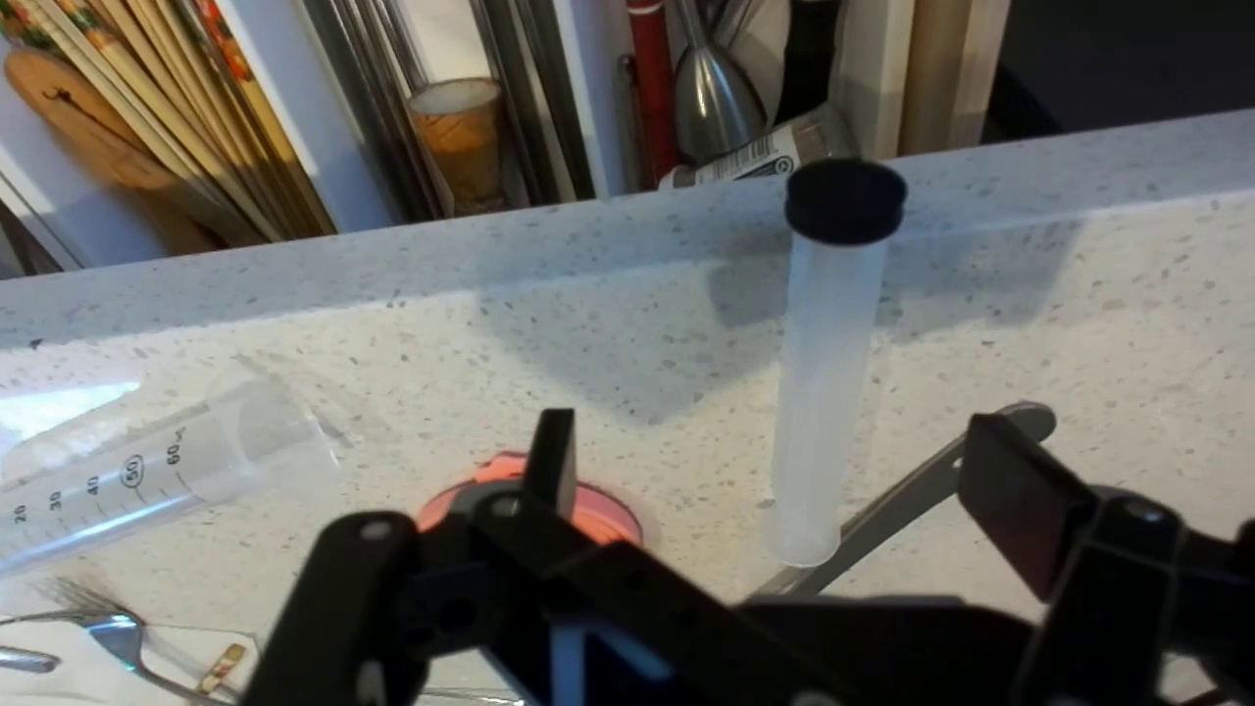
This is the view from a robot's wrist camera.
If you measured from the camera, would the black end cap located at (x=847, y=192) or the fork located at (x=111, y=624) be closer?

The black end cap

Let me check the distance from the fork located at (x=111, y=624) to the black end cap located at (x=847, y=192).

371mm

Determine whether the black end cap located at (x=847, y=192) is narrower than 50mm. Return a boolean.

True

